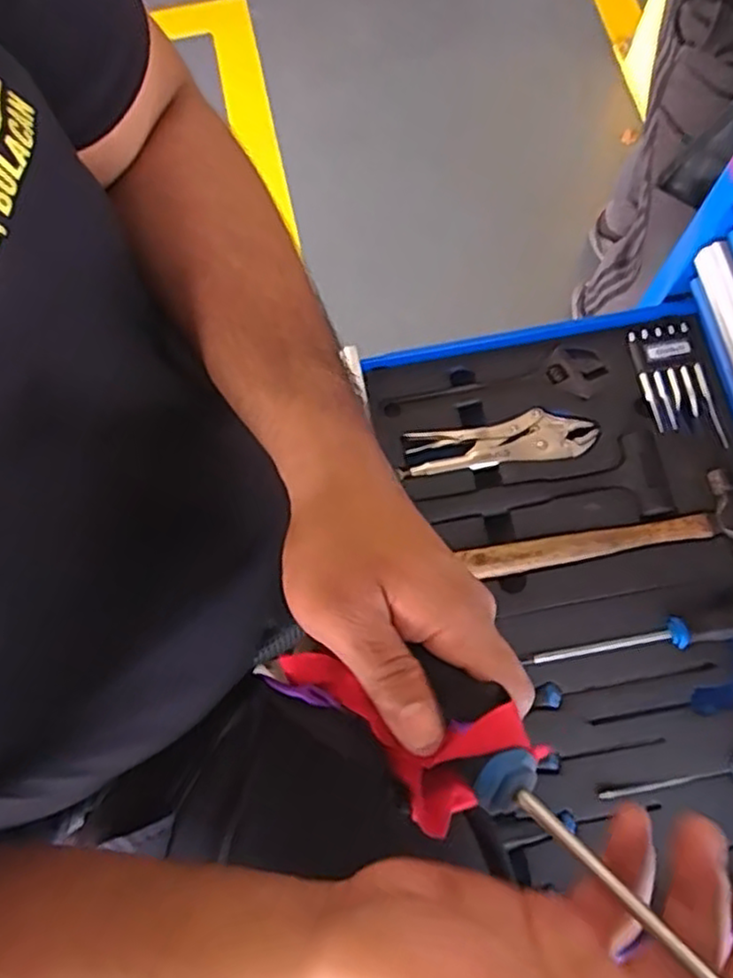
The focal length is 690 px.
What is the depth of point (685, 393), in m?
0.739
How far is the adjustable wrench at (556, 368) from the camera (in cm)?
75.5
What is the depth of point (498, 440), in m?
0.726
